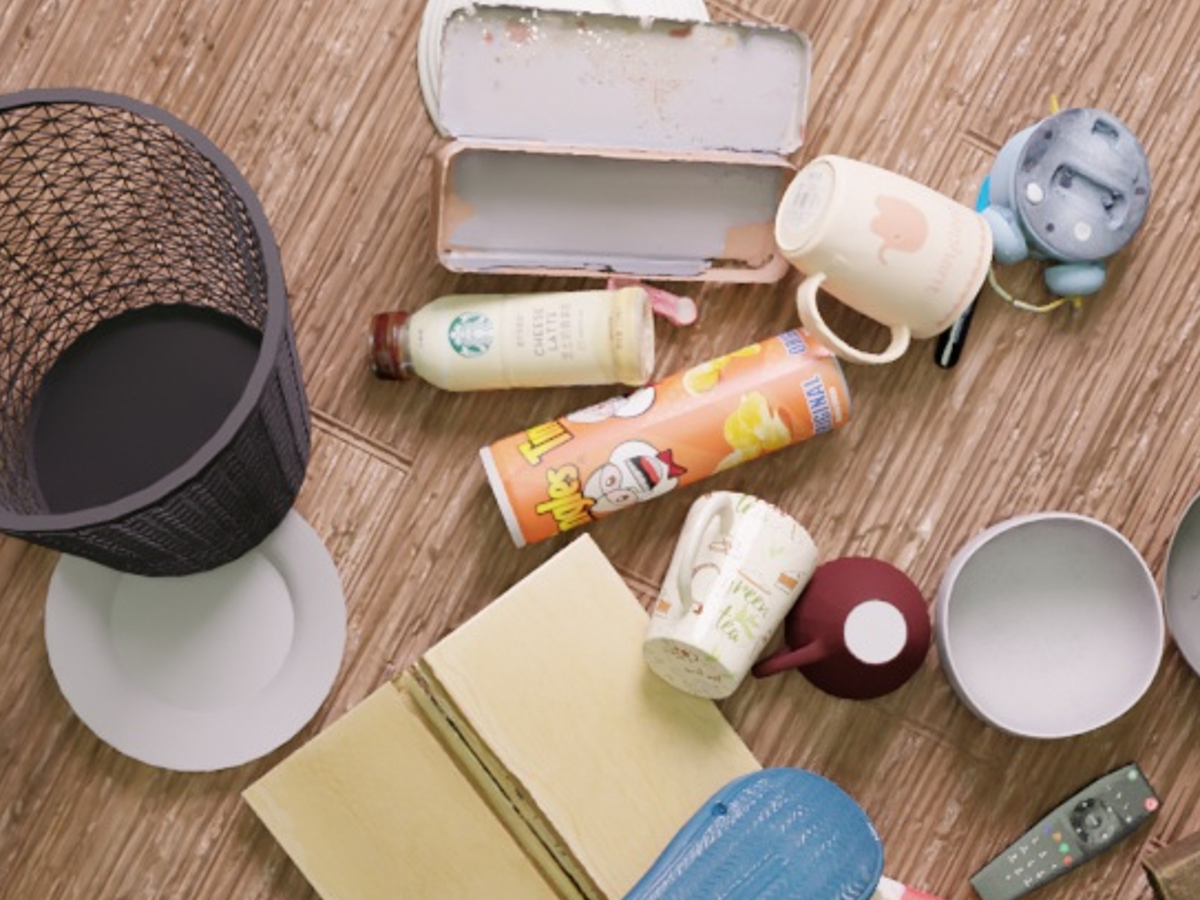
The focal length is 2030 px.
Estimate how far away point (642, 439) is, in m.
1.157
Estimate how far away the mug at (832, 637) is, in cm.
118.2
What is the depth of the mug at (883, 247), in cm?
116.5
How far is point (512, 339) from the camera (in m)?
1.151
